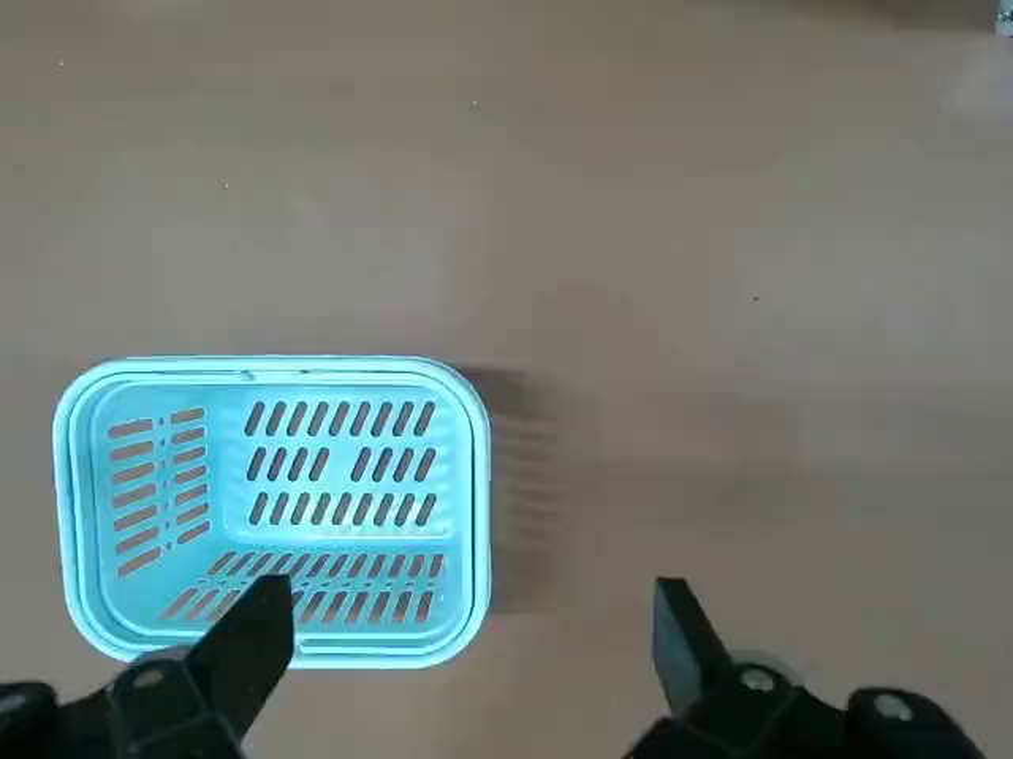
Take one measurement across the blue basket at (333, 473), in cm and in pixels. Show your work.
Actual size ≈ 32.3 cm
Opposite edges: (59, 513), (488, 513)
Size in the image = 488 − 59 = 429 px
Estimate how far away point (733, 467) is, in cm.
62.4
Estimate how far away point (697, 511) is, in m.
0.629
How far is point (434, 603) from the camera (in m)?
0.517
